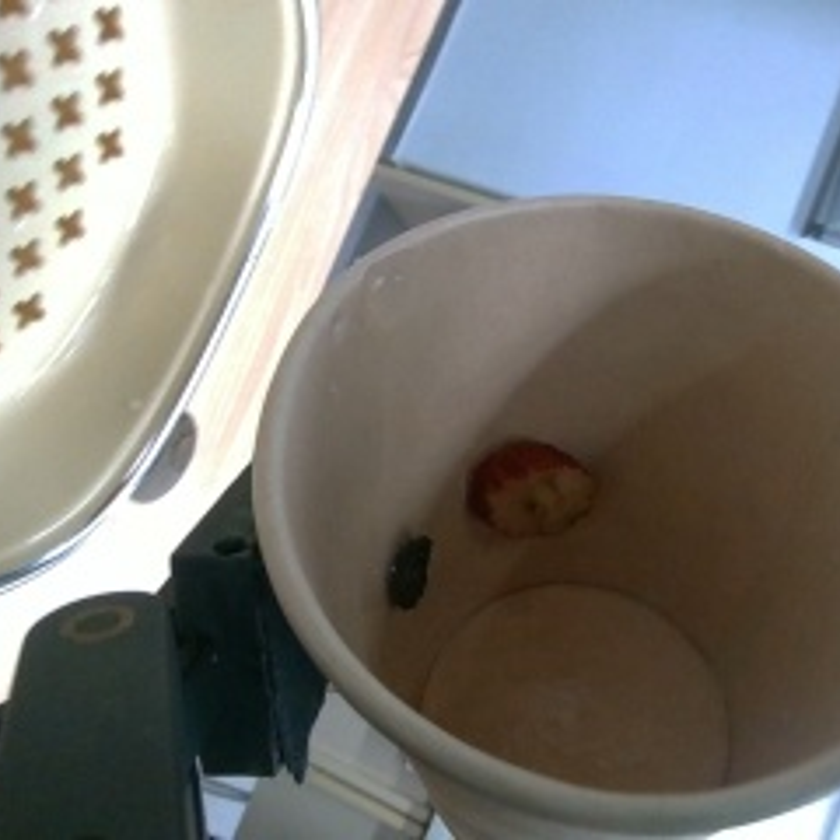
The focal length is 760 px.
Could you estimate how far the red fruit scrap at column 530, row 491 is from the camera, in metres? 0.133 m.
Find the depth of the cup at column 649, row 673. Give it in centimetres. 13.8 cm.
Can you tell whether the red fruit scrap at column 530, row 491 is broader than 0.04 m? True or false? False.
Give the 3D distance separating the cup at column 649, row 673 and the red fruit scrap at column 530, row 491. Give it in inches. 1.6 in.
